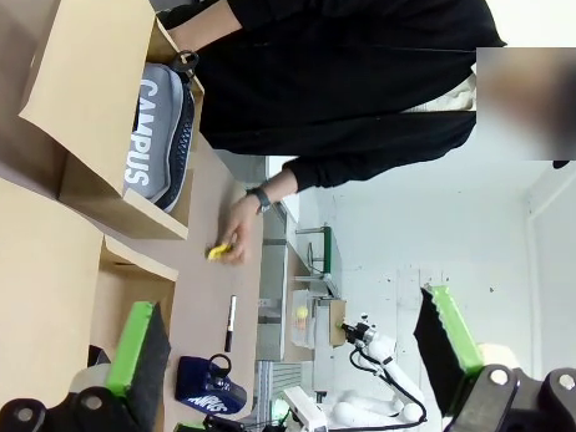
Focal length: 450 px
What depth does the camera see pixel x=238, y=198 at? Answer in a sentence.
Pixel x=238, y=198 appears at a camera distance of 109.2 cm.
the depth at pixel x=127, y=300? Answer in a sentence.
The image puts pixel x=127, y=300 at a depth of 59.6 cm.
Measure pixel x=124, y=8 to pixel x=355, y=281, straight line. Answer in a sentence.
distance from pixel x=124, y=8 to pixel x=355, y=281 is roughly 350.5 cm
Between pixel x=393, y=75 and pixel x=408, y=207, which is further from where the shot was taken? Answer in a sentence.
Of pixel x=408, y=207 and pixel x=393, y=75, the more remote from the camera is pixel x=408, y=207.
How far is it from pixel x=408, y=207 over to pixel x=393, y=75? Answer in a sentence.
Pixel x=393, y=75 lies at a distance from pixel x=408, y=207 of about 322.7 cm.
